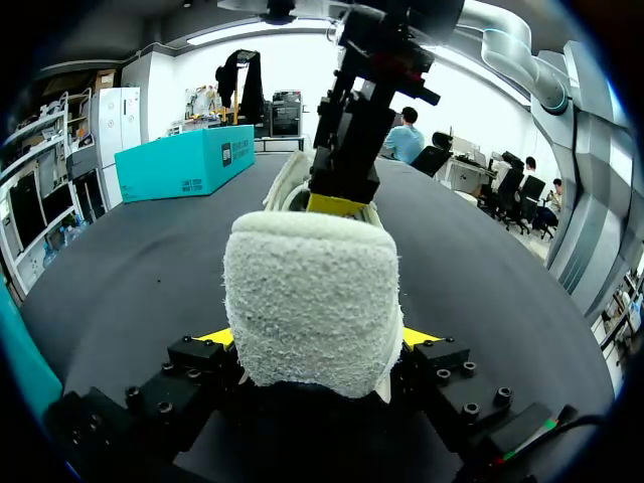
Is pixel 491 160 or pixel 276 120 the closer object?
pixel 276 120

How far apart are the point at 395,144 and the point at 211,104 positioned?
108.82 inches

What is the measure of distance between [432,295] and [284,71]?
328.9 centimetres

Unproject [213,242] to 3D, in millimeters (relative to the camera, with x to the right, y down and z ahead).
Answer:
(-132, -6, 241)

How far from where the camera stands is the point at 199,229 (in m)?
0.267

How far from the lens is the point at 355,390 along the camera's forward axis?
61 millimetres

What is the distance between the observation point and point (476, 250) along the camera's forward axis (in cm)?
26.4

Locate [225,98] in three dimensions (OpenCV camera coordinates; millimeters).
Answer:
(-1011, -1597, 1704)

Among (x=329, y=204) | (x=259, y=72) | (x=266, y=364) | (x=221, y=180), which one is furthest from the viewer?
(x=259, y=72)

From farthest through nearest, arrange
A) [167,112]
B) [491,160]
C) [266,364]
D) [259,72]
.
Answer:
1. [491,160]
2. [167,112]
3. [259,72]
4. [266,364]

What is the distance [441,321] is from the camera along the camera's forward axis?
155 mm

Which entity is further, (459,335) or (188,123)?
(188,123)

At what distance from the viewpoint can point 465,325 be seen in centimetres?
14.9

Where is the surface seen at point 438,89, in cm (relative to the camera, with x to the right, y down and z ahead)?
(188.1, -251.2, 228.4)

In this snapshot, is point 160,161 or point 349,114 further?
point 160,161

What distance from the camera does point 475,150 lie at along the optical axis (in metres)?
2.618

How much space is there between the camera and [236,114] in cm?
198.1

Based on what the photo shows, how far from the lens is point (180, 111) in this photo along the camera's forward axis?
2.368m

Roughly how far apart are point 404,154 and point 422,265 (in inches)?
87.51

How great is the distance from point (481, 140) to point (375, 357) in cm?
435.8

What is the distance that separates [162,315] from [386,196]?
0.432 m

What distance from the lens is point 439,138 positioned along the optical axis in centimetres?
154.8

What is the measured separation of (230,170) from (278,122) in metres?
2.319
